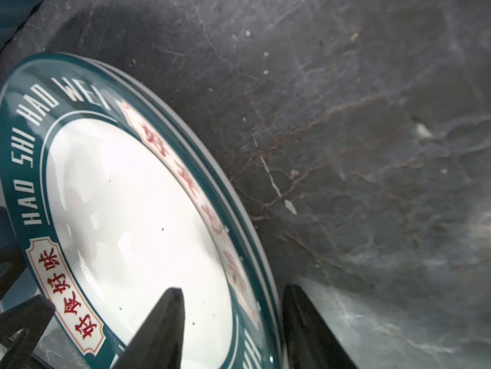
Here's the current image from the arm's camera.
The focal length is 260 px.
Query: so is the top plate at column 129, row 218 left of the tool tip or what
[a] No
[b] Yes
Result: b
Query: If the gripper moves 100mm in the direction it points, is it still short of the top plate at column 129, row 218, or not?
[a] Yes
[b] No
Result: b
